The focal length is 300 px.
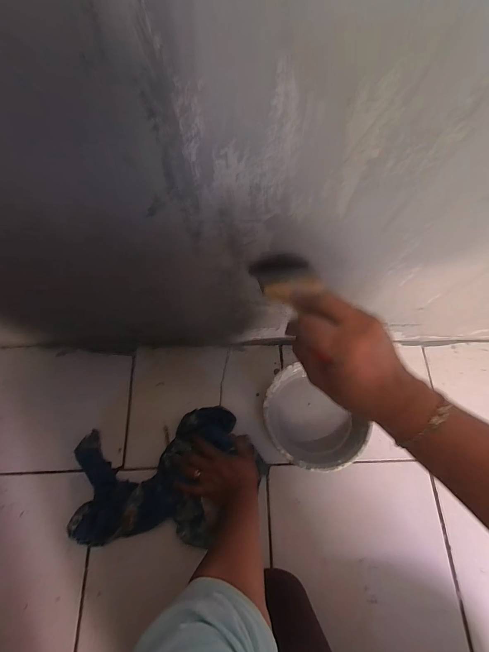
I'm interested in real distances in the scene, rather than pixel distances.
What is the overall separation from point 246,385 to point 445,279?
399mm

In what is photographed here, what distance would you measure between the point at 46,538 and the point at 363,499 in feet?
1.870

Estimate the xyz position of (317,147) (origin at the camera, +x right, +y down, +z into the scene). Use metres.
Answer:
(0.056, -0.138, 0.235)

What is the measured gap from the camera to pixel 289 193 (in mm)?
277

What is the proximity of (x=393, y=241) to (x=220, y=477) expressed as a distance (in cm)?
46.1

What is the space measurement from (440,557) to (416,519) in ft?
0.206

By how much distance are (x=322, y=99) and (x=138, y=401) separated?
58.1 cm

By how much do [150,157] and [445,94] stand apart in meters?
0.210

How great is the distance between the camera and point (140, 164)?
0.248m

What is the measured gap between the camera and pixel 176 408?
24.23 inches

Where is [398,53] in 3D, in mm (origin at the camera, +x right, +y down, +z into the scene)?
(90, -159, 178)

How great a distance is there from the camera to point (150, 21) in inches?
6.43

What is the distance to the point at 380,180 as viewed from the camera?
10.46 inches

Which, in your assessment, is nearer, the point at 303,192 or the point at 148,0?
the point at 148,0

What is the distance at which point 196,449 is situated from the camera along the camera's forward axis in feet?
1.835

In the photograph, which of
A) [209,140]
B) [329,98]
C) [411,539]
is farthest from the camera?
[411,539]

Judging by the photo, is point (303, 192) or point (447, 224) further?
point (447, 224)

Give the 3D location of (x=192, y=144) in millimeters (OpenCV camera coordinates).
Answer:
(-39, -137, 230)

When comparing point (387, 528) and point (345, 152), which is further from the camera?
point (387, 528)

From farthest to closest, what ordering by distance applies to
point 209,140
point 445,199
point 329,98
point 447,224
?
point 447,224 > point 445,199 > point 209,140 > point 329,98

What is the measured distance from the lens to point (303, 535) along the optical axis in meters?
0.552

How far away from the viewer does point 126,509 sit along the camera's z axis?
513mm

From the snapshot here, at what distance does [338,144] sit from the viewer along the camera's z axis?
0.761ft
